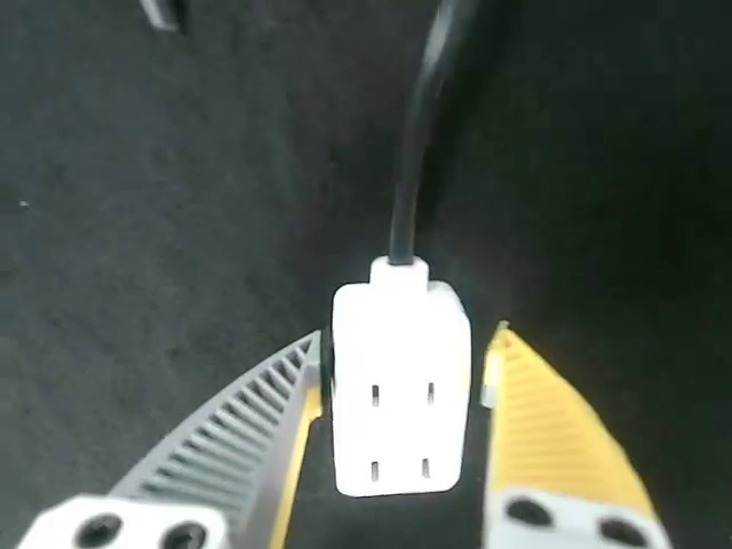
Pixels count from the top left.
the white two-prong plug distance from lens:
4.5 inches
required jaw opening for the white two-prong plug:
1.2 inches
